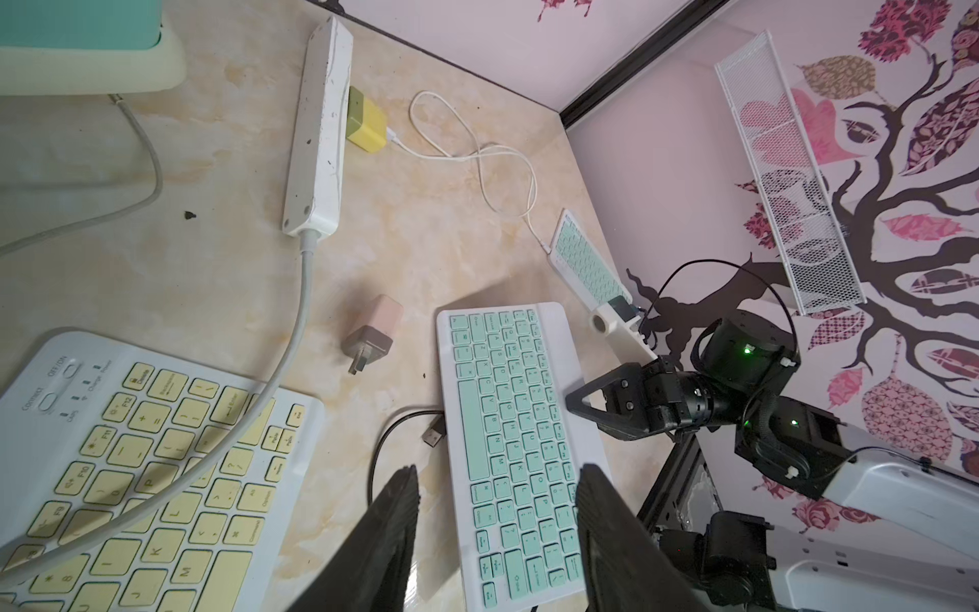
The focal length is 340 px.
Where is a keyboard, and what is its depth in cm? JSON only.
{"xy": [521, 447], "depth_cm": 32.3}
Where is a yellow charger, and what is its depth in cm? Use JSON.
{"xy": [365, 118], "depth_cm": 34.2}
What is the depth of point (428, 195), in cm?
41.7
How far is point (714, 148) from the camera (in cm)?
67.7
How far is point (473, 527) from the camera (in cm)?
28.5
